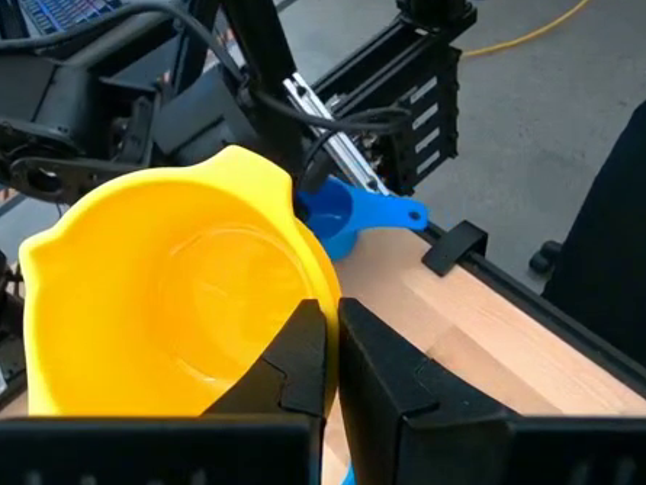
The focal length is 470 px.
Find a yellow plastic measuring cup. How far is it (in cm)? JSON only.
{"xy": [176, 265], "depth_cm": 14.1}
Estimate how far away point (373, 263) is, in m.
0.438
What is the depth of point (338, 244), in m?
0.429
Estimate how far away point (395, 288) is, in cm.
41.8
